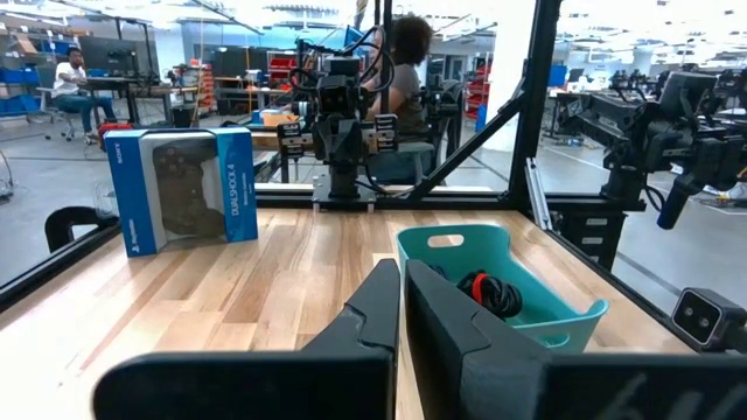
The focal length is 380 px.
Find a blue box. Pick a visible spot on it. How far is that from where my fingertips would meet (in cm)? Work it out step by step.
Where the fingertips would meet: at (411, 278), depth ≈ 11.0 cm
Blue box: at (182, 169), depth ≈ 52.7 cm
Ahead = object depth - fingertip depth = 52.7 - 11.0 = 41.7 cm
Right of the fingertips ≈ -28.1 cm
Down from the fingertips ≈ -7.9 cm
Total distance = √(ahead² + right² + down²) = √(41.7² + (-28.1)² + (-7.9)²) = 50.9 cm
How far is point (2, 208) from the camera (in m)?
2.64
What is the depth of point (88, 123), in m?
4.34
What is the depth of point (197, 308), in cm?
41.3
